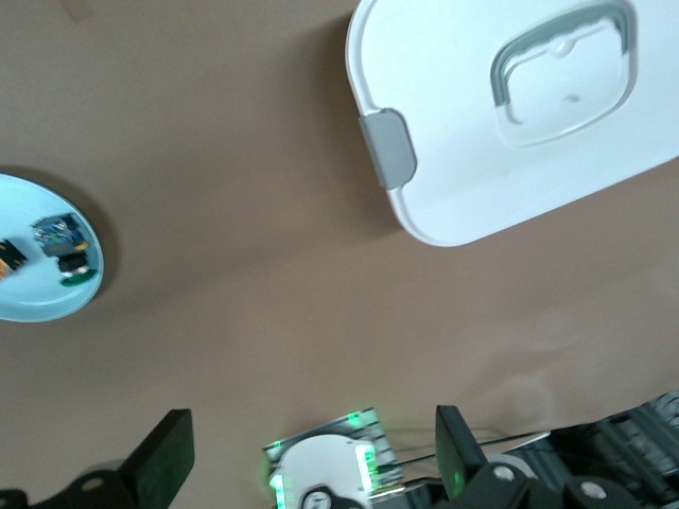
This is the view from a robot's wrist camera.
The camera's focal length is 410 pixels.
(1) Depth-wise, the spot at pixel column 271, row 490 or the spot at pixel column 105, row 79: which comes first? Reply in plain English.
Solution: Weighing the spot at pixel column 271, row 490 against the spot at pixel column 105, row 79 for camera distance, the nearer is the spot at pixel column 105, row 79.
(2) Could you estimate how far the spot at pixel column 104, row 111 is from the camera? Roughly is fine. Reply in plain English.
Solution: The range from the camera to the spot at pixel column 104, row 111 is 424 millimetres.
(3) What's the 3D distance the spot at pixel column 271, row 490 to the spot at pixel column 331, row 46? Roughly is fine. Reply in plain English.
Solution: The spot at pixel column 271, row 490 and the spot at pixel column 331, row 46 are 720 millimetres apart.
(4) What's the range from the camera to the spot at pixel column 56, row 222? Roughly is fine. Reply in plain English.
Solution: The range from the camera to the spot at pixel column 56, row 222 is 441 millimetres.
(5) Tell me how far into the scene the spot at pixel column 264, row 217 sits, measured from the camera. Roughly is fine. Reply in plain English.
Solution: The camera depth at the spot at pixel column 264, row 217 is 504 millimetres.
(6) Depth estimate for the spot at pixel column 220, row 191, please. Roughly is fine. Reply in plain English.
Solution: Seen from the camera, the spot at pixel column 220, row 191 lies at a depth of 481 millimetres.
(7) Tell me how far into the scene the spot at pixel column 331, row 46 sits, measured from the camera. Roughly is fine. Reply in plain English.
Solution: The distance between the lens and the spot at pixel column 331, row 46 is 431 millimetres.
